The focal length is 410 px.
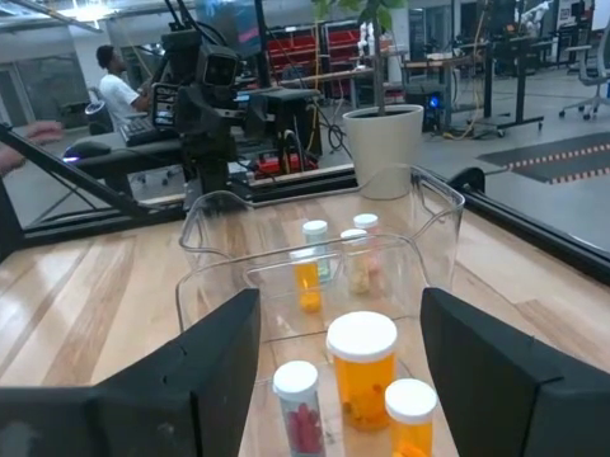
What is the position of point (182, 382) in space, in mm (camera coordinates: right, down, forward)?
(-18, 23, 60)

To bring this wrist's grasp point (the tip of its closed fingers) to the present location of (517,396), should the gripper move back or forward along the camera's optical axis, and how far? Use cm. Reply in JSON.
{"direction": "back", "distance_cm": 4.7}

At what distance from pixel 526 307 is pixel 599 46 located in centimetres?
391.1

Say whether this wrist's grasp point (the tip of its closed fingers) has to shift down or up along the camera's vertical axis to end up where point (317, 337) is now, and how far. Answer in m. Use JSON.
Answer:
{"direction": "down", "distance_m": 0.079}

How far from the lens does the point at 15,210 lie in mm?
695

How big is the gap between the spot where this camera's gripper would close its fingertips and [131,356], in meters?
0.322

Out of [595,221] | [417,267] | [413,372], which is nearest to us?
[413,372]

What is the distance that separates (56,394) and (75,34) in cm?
408.9

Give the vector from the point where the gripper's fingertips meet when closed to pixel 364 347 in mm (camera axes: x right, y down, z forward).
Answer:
(30, 55, 149)

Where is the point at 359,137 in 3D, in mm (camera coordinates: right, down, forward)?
(91, -154, 704)

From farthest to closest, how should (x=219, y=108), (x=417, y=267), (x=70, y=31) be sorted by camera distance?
(x=70, y=31), (x=219, y=108), (x=417, y=267)

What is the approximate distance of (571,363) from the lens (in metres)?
0.064

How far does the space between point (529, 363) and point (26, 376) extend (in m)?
0.418

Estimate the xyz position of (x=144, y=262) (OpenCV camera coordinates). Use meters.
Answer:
(-0.222, 0.047, 0.561)

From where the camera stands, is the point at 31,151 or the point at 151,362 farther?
the point at 31,151

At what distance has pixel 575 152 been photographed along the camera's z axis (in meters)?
3.031

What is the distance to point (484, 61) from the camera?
12.167 feet

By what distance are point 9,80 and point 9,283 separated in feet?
12.053

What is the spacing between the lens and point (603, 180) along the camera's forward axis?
8.585 feet

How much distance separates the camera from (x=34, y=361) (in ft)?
1.222

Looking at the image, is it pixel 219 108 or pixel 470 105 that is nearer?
pixel 219 108

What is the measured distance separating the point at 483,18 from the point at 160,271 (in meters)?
4.019

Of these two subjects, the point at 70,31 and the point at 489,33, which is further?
the point at 489,33

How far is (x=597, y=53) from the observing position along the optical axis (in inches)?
130.98

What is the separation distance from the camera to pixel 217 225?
0.665m

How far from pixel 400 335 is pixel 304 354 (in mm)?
87

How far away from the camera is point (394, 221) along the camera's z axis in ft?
1.984
